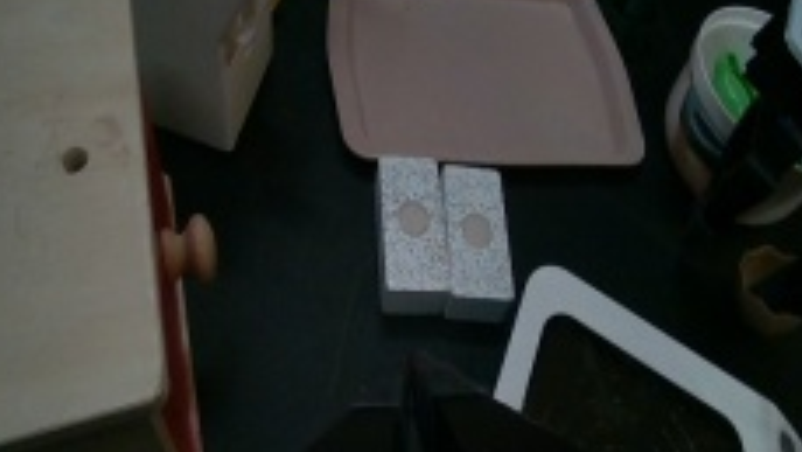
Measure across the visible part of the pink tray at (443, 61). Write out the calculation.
Real size ≈ 24.6 cm
Edges: (330, 55), (623, 73)
Size in the image = sqrt((623 - 330)^2 + (73 - 55)^2) = 294 px
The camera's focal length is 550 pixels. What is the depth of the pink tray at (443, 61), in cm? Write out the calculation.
Depth = focal length * real size / size in the image = 550 * 24.6 / 294 = 46.0 cm
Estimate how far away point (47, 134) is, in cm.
20.8
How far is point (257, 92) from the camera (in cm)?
39.7
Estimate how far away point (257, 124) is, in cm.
38.5
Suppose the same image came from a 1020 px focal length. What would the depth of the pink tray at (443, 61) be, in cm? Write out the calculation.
Depth = focal length * real size / size in the image = 1020 * 24.6 / 294 = 85.3 cm
